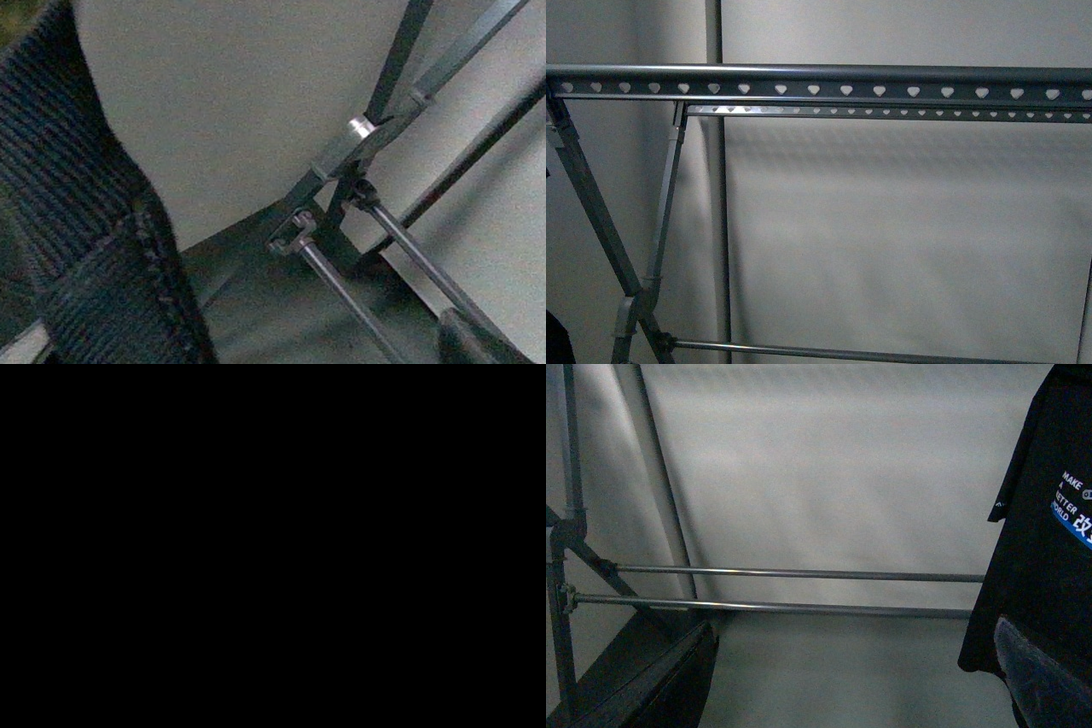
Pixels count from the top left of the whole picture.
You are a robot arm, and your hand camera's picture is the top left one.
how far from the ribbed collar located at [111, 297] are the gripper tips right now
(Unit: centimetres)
4.1 centimetres.
